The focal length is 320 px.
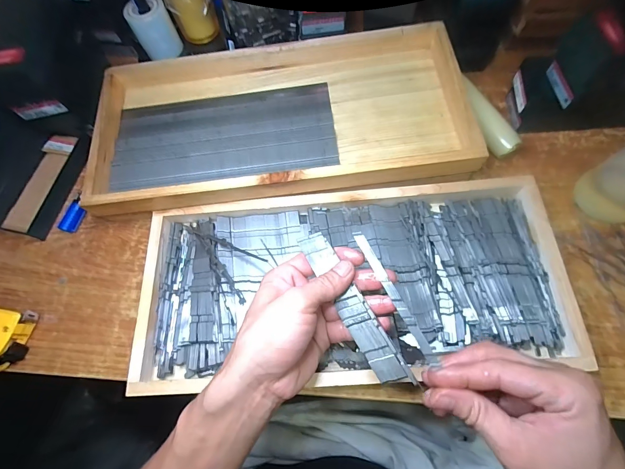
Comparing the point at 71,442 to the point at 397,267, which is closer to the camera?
the point at 397,267

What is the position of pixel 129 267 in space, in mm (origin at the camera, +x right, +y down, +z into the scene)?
(-219, 39, 389)

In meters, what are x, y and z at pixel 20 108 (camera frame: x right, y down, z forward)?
(-0.342, -0.147, 0.381)

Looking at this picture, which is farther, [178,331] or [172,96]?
[172,96]

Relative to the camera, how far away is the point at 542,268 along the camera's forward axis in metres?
0.329

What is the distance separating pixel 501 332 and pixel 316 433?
30.8cm

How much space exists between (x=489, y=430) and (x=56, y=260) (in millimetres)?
479

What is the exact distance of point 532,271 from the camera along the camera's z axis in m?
0.334

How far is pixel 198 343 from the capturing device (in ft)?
1.064

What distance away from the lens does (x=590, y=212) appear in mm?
362

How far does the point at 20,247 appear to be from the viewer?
41.2 cm

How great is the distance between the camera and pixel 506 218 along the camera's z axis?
36.1 cm

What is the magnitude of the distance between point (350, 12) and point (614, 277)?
0.424 metres

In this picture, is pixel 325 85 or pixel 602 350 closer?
pixel 602 350

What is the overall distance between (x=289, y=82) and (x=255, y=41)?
0.089 metres

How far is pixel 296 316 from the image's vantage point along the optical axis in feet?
0.765

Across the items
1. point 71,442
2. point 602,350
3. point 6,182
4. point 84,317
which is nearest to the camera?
point 602,350

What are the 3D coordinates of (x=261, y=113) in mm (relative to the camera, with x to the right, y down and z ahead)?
(-64, -152, 410)

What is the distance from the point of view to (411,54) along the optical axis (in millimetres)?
418

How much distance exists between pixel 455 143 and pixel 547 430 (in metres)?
0.285

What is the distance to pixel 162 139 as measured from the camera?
0.405 meters

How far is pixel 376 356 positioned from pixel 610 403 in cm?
23.6

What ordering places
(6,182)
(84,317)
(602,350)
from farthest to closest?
(6,182) > (84,317) > (602,350)
